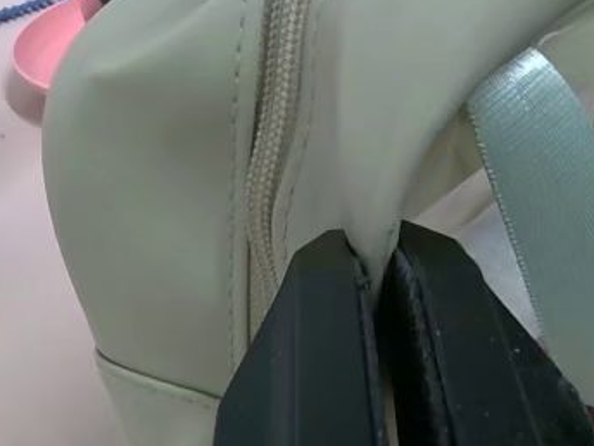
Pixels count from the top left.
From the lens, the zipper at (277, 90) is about 10.7cm away.
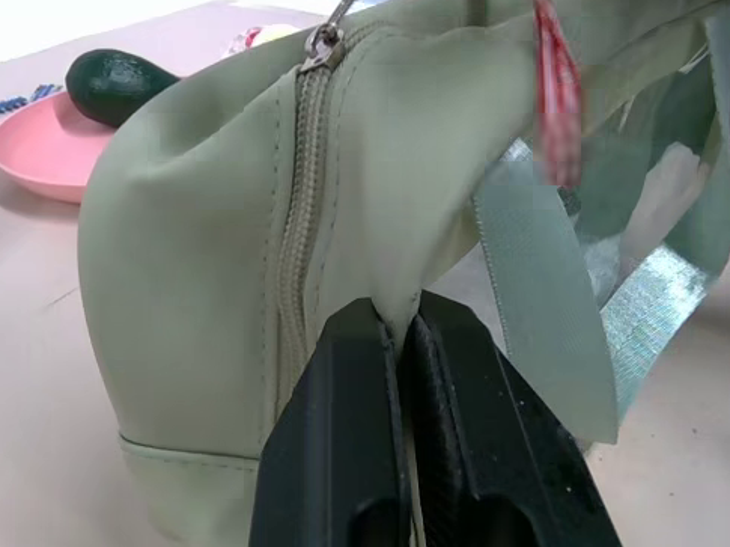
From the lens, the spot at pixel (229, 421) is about 13.0cm away.
